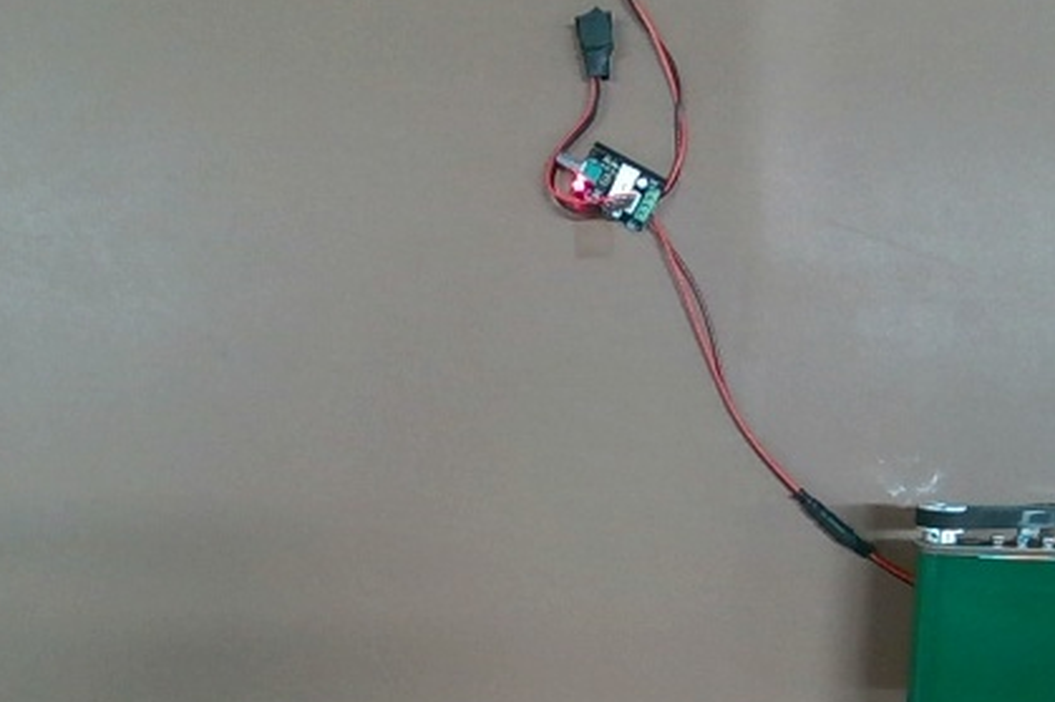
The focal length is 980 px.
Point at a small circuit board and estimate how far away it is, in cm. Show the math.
Position in the image: (615, 182)
Edge pixels: (583, 166), (652, 206)
Span in pixels = √((652 - 583)² + (206 - 166)²) = 80 px
True span ≈ 4.7 cm
Depth = focal length × true span / span in pixels = 980 × 4.7 / 80 = 57.6 cm
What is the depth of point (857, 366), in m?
0.598
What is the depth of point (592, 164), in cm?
57.5
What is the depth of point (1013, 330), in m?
0.597
